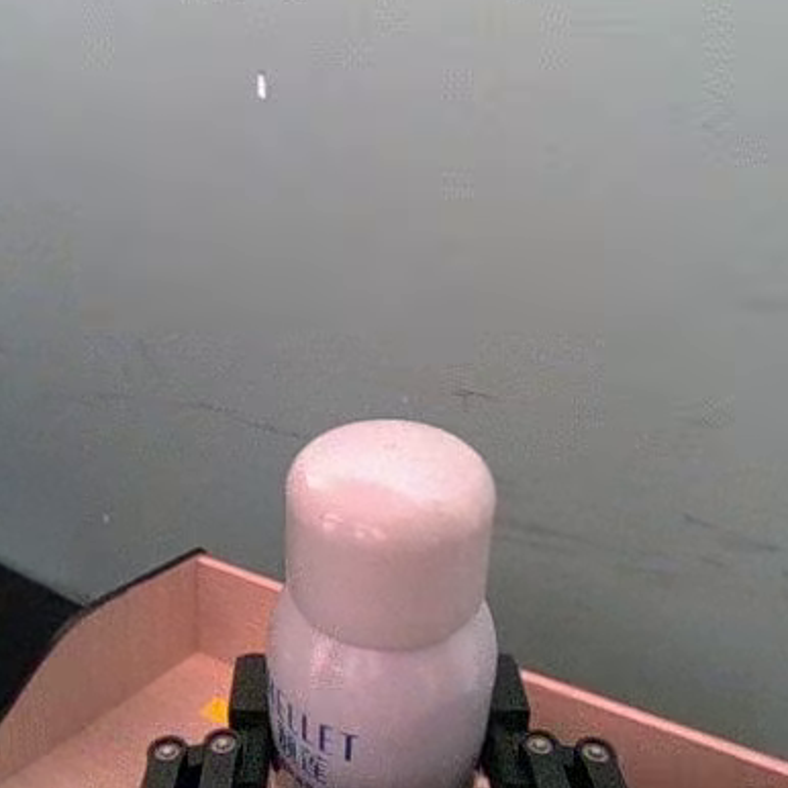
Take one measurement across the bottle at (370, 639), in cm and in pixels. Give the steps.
Actual size ≈ 3.8 cm
Edge pixels: (270, 639), (495, 639)
Size in the image = 495 - 270 = 225 px
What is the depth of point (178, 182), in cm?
46.0
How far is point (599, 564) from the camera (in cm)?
36.9
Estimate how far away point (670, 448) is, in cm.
33.8
